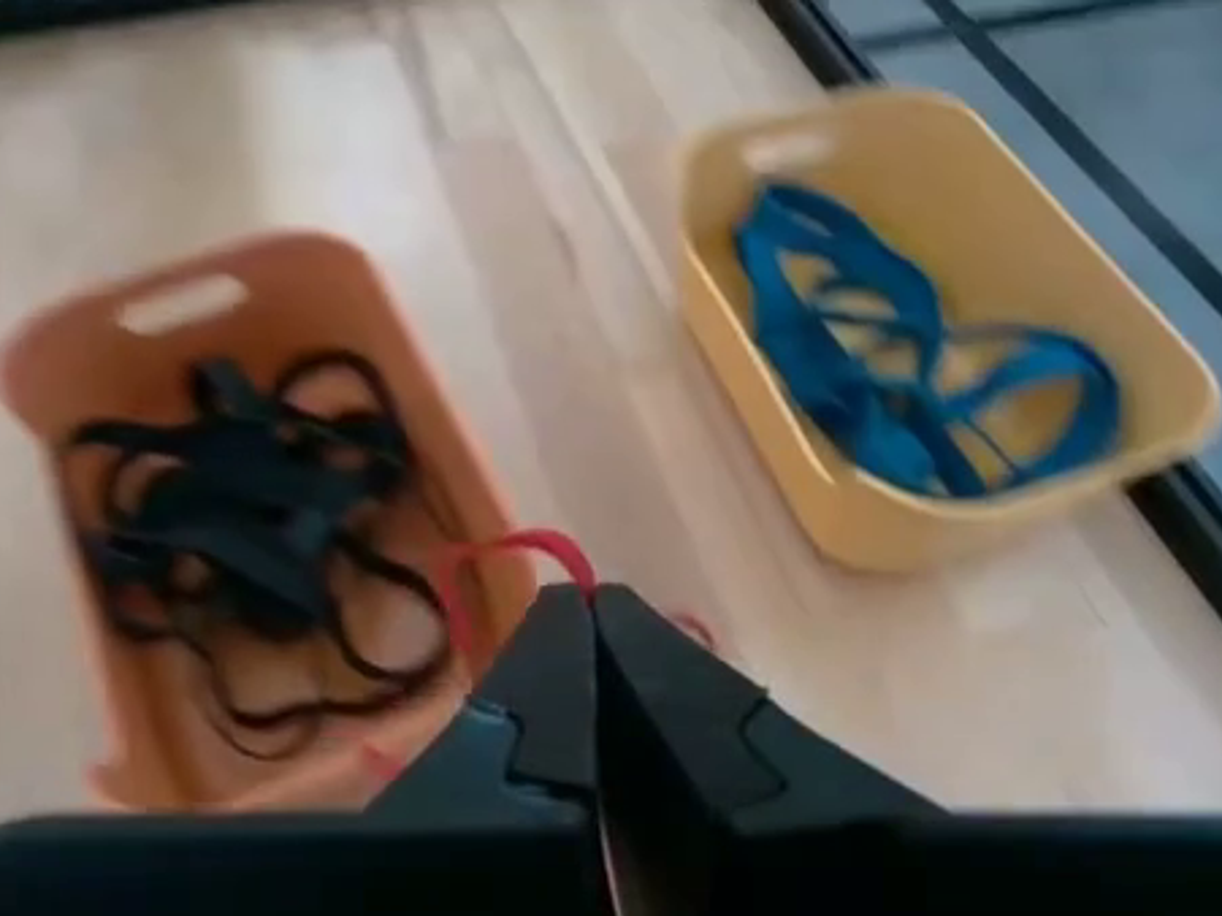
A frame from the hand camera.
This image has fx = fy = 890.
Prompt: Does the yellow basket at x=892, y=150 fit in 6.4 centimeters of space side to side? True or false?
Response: False.

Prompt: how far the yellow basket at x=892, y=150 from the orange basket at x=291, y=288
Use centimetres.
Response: Somewhere around 28.3 centimeters.

